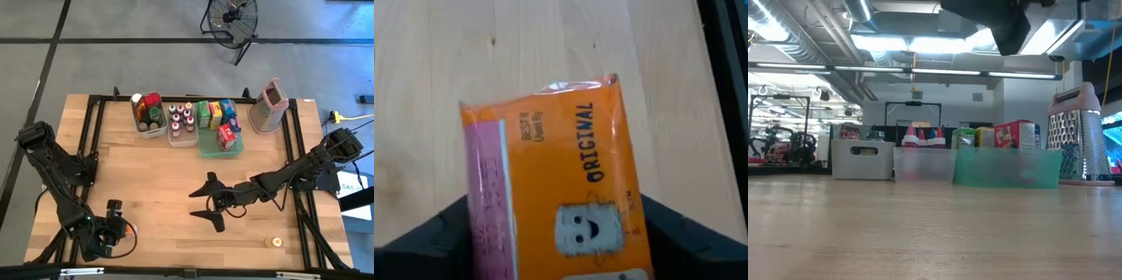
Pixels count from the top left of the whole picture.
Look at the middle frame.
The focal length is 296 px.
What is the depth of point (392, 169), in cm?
19.5
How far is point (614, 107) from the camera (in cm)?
6.7
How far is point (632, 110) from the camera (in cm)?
19.4
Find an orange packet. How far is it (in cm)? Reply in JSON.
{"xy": [553, 200], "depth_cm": 6.3}
